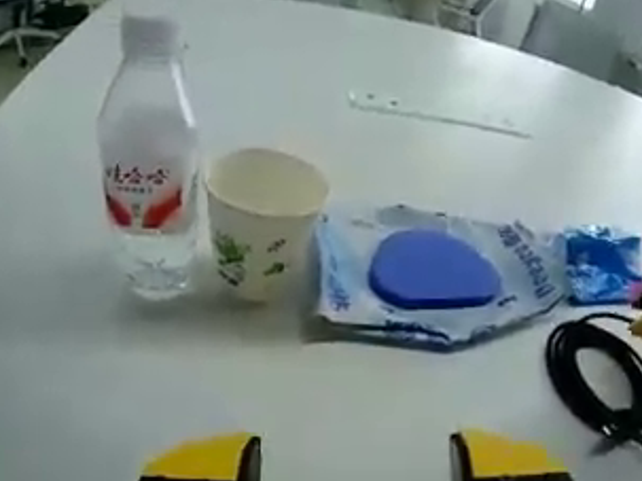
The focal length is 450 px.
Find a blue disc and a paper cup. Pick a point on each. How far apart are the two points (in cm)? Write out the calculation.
Blue disc: at (420, 268), depth ~ 33.7 cm
Paper cup: at (265, 193), depth ~ 26.9 cm
Gap across the image ~ 11.5 cm
Depth gap = 33.7 - 26.9 = 6.8 cm
Total distance = sqrt(gap across the image**2 + depth gap**2) = sqrt(11.5**2 + 6.8**2) = 13.4 cm
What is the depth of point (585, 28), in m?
2.035
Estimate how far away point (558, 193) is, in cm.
53.2
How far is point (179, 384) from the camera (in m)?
0.231
